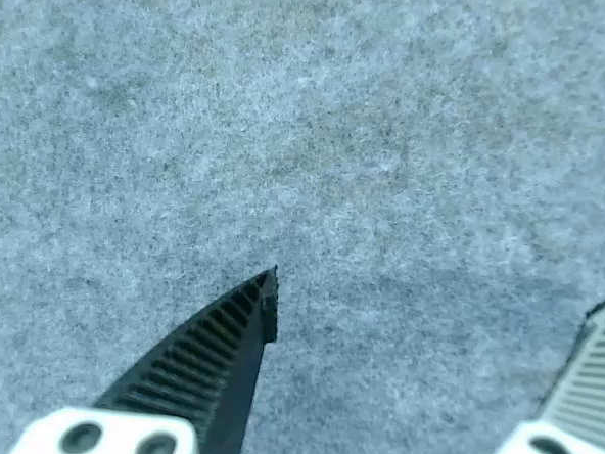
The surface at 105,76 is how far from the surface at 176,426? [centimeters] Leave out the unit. 13.1
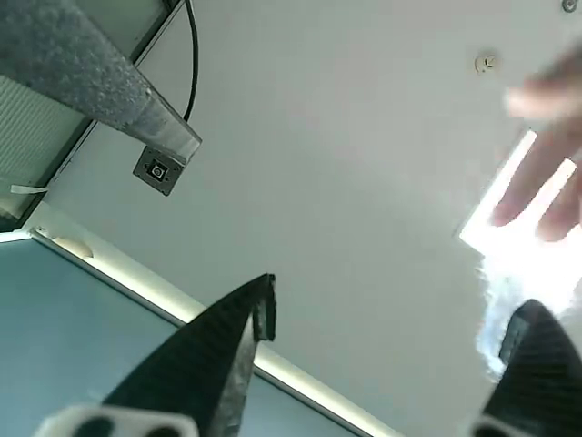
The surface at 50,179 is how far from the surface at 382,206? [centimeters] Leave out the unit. 72.1
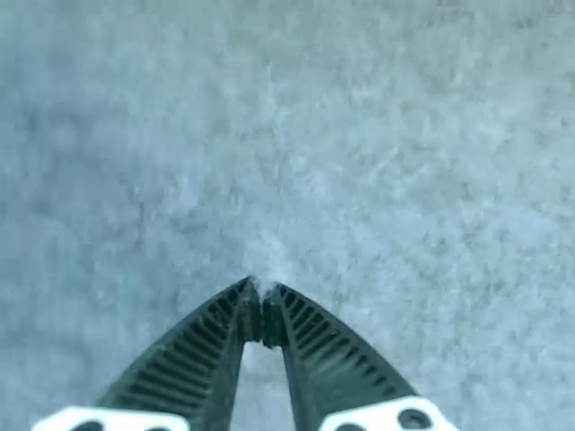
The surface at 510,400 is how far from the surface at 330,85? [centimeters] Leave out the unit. 15.8
